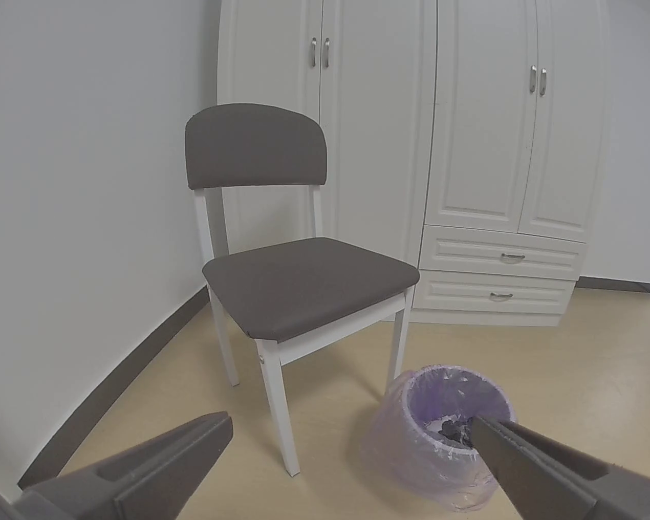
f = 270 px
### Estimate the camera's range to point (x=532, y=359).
About 82.0 cm

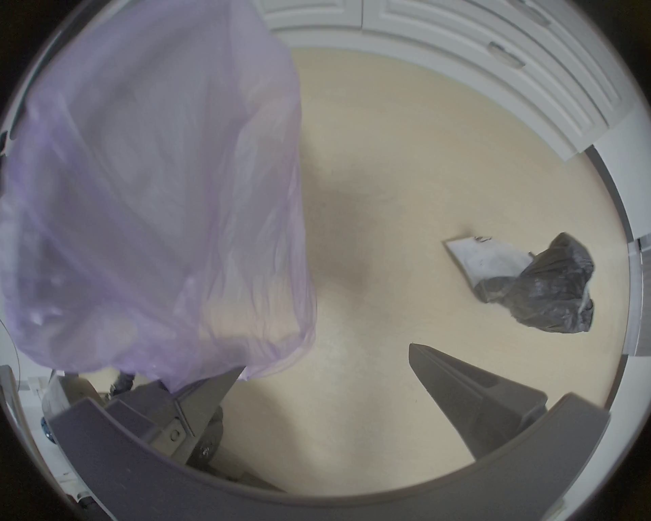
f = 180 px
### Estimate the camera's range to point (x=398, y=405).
About 19.3 cm

